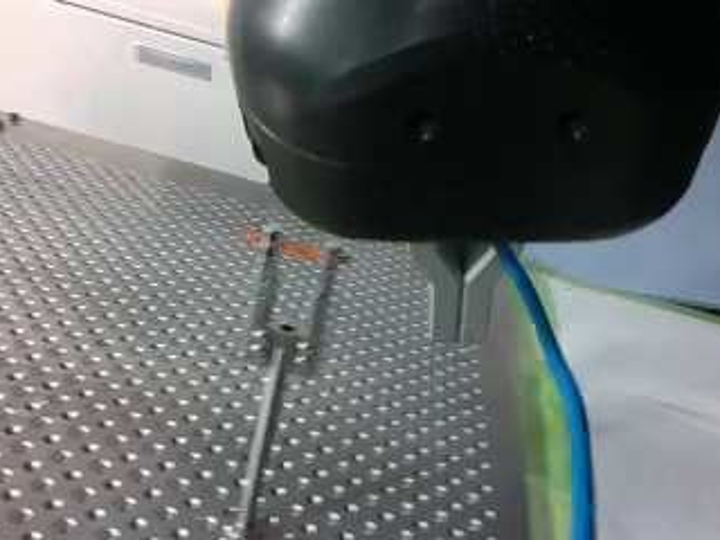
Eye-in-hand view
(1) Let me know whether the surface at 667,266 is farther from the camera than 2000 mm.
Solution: no
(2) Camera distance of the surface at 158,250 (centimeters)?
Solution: 57.1 cm
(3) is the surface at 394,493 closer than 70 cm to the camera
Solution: yes
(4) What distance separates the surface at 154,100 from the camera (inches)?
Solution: 47.0 in
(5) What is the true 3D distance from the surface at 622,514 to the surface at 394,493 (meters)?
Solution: 0.153 m
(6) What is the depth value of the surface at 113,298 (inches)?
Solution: 19.6 in
